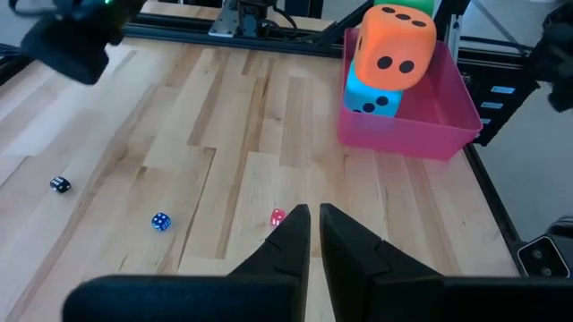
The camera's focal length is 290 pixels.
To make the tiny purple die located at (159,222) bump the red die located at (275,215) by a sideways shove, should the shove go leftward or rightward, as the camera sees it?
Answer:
rightward
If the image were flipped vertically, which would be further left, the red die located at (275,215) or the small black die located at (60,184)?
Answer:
the small black die
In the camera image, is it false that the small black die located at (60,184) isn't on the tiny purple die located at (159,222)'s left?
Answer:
yes
